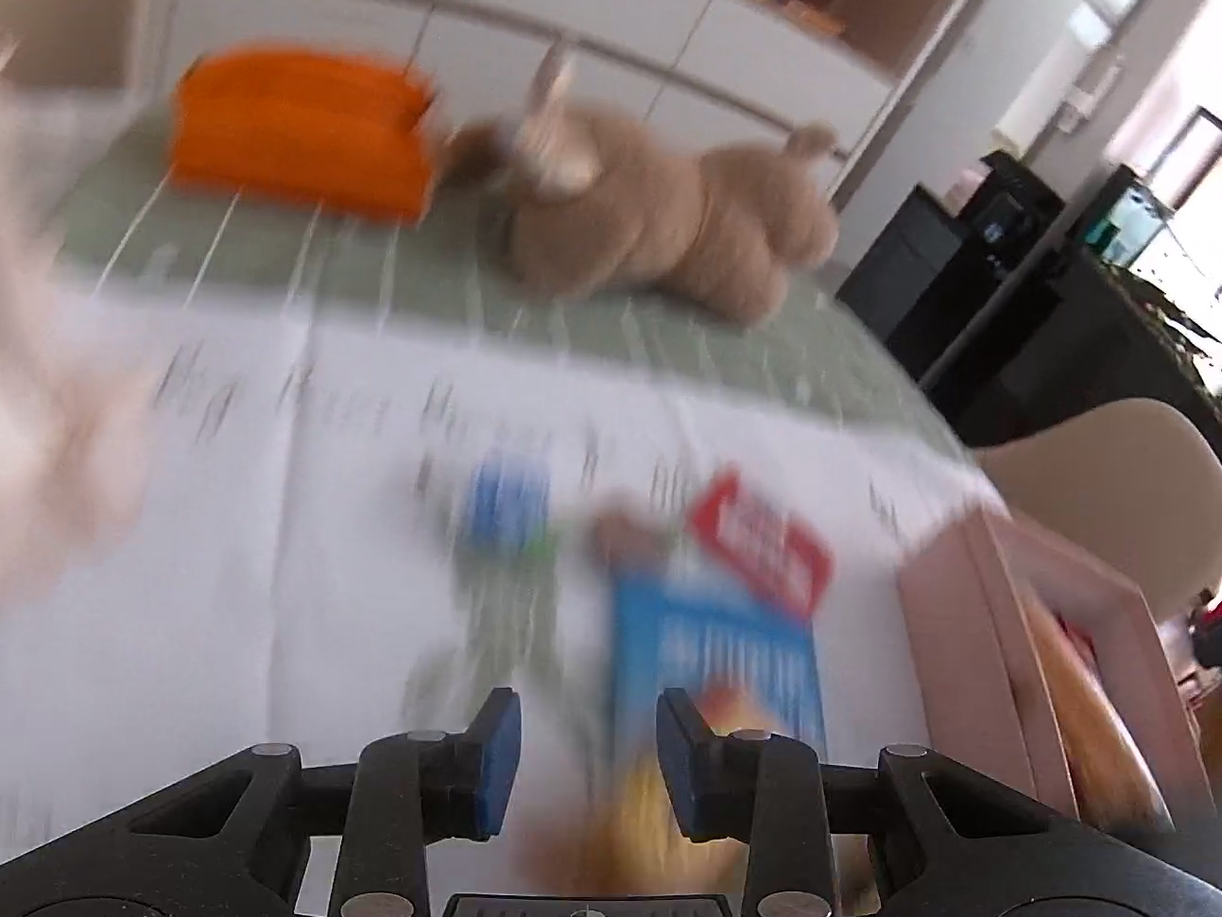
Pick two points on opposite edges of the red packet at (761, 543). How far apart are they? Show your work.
Physical size ≈ 7.3 cm
Edge pixels: (701, 496), (823, 592)
Size in pixels = √((823 - 701)² + (592 - 496)²) = 155 px
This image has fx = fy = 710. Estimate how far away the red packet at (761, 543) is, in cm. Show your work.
Depth = focal length · physical size / size in pixels = 710 · 7.3 / 155 = 33.4 cm
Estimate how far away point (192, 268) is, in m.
0.277
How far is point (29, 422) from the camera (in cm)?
17.3
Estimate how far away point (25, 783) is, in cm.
13.8
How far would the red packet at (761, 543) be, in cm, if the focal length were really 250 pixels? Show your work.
Depth = focal length · physical size / size in pixels = 250 · 7.3 / 155 = 11.8 cm
